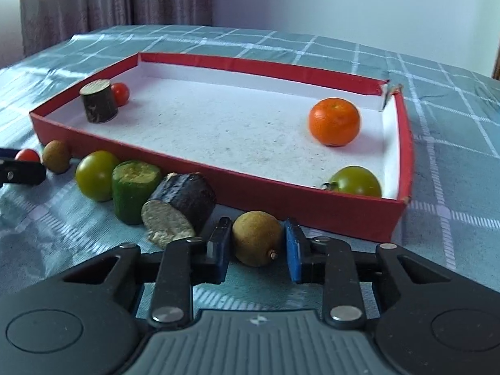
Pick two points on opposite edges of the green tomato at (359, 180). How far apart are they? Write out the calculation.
Actual span: about 3.0 cm
Endpoints: (331, 176), (380, 184)
Span in pixels = sqrt((380 - 331)^2 + (184 - 176)^2) = 50 px
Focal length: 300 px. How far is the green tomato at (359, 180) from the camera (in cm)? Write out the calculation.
Depth = focal length * actual span / span in pixels = 300 * 3.0 / 50 = 18.0 cm
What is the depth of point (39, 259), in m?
0.141
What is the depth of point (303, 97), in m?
0.330
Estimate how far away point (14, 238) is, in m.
0.149
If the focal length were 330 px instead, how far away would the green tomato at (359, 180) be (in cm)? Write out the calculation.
Depth = focal length * actual span / span in pixels = 330 * 3.0 / 50 = 19.8 cm
